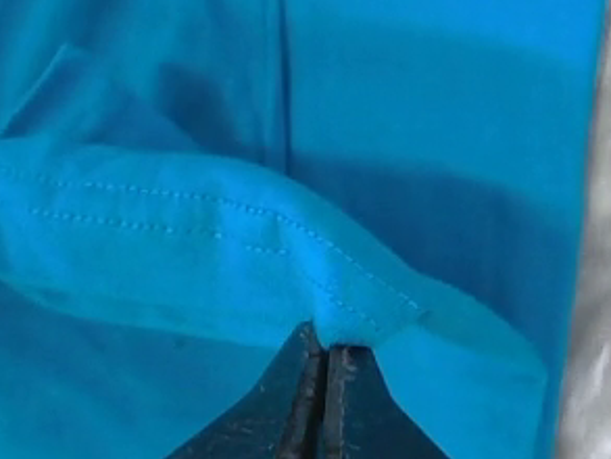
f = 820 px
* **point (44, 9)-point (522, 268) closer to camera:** point (522, 268)
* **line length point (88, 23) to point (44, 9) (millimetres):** 17
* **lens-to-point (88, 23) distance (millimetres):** 242
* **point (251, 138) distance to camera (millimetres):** 229
